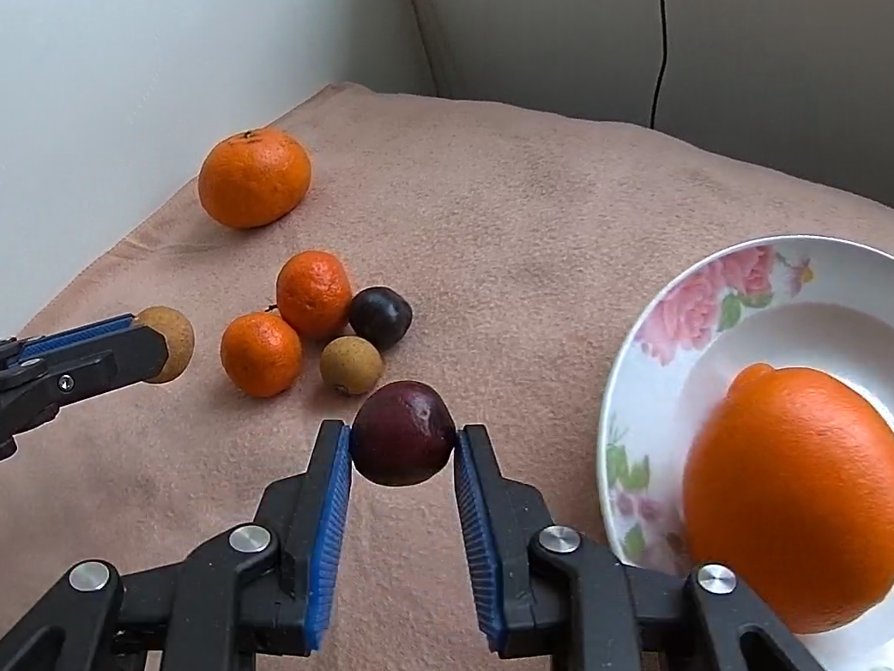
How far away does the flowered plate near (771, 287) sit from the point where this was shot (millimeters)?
167 millimeters.

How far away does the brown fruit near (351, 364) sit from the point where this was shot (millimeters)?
209 millimeters.

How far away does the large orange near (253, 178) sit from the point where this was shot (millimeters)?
301 millimeters.

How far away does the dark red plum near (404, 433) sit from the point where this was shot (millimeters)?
111 millimeters.

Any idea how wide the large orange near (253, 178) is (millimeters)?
74 millimeters.

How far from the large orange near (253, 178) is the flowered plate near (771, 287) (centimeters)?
27.5 centimeters.

